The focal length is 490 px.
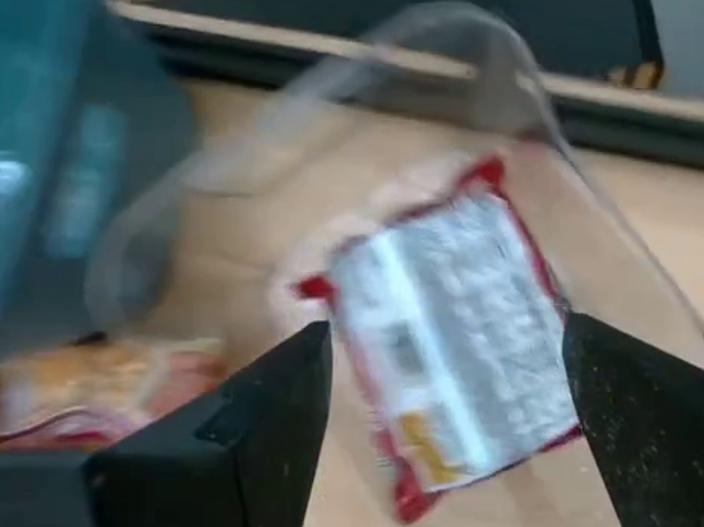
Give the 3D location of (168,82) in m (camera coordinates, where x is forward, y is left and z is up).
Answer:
(0.253, 0.090, 0.090)

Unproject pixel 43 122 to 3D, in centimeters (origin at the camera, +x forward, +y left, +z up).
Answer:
(17.4, 10.3, 4.7)

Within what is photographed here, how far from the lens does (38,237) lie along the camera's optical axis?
185mm

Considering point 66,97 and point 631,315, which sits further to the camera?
point 631,315

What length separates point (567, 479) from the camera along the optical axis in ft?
0.747

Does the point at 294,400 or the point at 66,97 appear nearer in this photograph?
the point at 294,400

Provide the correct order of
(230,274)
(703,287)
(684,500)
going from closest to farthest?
(684,500)
(703,287)
(230,274)

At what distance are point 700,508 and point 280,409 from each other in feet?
0.193

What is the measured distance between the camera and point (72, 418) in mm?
257

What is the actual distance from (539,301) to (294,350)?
159mm

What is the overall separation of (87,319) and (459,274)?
6.93 inches

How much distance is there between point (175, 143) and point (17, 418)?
16.6 centimetres

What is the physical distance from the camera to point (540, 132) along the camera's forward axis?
0.247 metres

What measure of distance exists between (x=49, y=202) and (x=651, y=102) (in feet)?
0.888

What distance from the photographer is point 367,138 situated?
28.1cm

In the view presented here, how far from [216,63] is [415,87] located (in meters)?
0.115

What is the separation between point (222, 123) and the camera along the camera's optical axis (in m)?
0.300

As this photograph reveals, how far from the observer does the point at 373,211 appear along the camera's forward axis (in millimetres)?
271

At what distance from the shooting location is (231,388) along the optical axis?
3.01 inches

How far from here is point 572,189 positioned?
24.2 cm

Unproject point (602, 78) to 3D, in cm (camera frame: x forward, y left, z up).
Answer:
(25.2, -13.5, 10.0)

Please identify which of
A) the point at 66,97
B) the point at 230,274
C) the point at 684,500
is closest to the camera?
the point at 684,500

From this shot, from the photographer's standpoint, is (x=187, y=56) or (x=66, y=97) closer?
(x=66, y=97)
